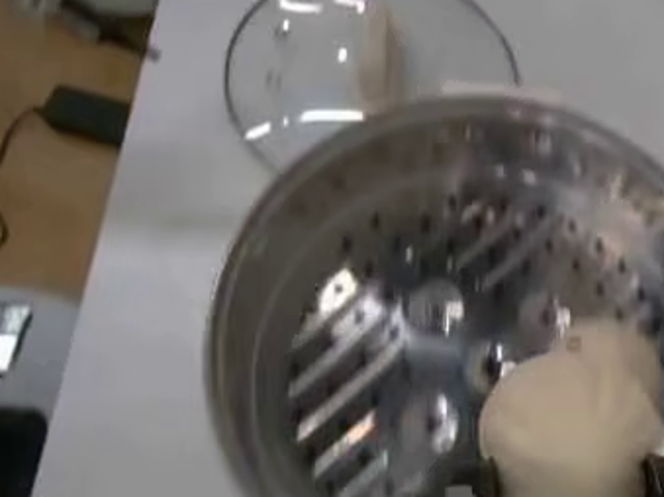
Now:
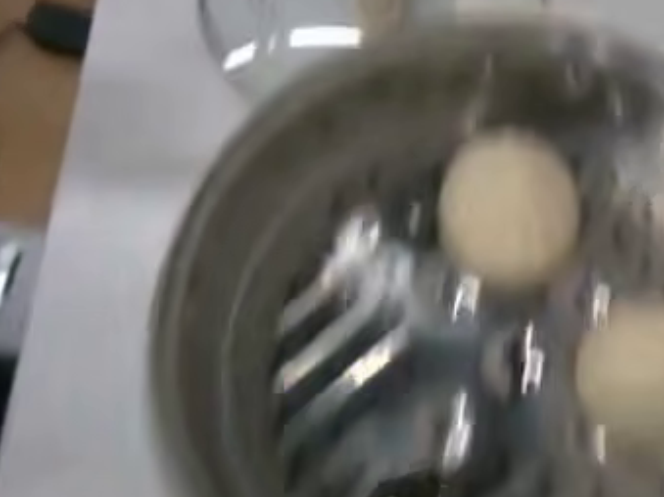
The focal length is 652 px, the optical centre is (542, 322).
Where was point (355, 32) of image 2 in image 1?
[357, 109]
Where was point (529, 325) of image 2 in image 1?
[502, 341]
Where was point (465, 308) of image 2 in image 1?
[450, 325]
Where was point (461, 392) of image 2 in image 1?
[447, 396]
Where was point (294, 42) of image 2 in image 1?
[305, 118]
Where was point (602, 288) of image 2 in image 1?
[563, 310]
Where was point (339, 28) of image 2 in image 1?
[342, 107]
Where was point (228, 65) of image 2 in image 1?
[248, 137]
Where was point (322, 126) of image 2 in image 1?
[337, 179]
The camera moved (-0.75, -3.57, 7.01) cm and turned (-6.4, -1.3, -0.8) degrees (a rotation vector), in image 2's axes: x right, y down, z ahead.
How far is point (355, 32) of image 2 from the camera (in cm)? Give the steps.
In image 1: (357, 109)
Lens distortion: small
Corrected for the turn = (357, 109) rotated by (6.4, 1.3, 0.8) degrees = (369, 24)
Disparity in x = 369 − 355 = 14 px
Pixels from centre = 369 − 542 = -173 px
Depth = (focal length × move right − pixels from centre × move ahead) / disparity = (652 × (-0.75) − (-173) × 7.01) / 14 = (-489 − (-1212.73)) / 14 = 723.73 / 14 = 51.7 cm
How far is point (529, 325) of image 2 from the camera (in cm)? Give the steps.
In image 1: (502, 341)
Lens distortion: small
Corrected for the turn = (502, 341) rotated by (6.4, 1.3, 0.8) degrees = (517, 268)
Disparity in y = 268 − 325 = -57 px
Pixels from centre = 268 − 322 = -54 px
Depth = (focal length × move down − pixels from centre × move ahead) / disparity = (652 × (-3.57) − (-54) × 7.01) / (-57) = (-2327.64 − (-378.54)) / (-57) = -1949.1 / (-57) = 34.2 cm
